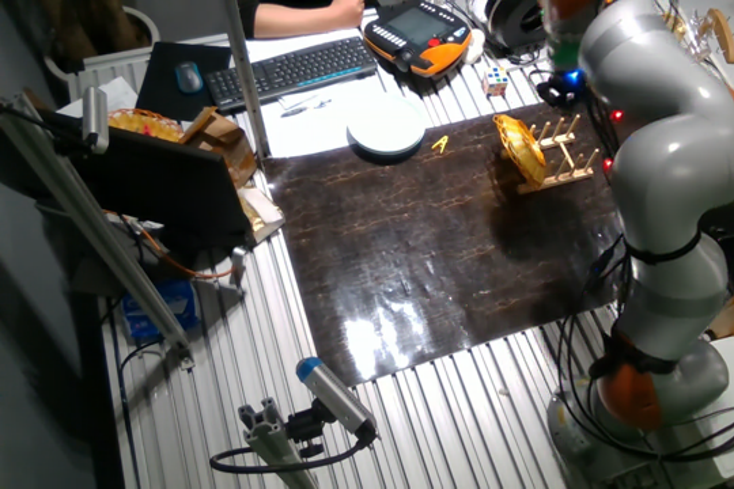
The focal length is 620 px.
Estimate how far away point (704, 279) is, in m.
0.851
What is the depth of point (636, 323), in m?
0.927
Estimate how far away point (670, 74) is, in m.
0.841
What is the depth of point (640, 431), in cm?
96.6
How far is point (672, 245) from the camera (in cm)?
82.0
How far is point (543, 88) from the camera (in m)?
1.246
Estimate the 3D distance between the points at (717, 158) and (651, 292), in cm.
21.9
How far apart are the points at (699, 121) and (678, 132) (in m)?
0.039
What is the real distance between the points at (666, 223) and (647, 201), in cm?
4.2
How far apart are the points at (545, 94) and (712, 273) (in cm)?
54.8
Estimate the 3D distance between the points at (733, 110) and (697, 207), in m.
0.136
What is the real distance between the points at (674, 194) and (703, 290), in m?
0.166
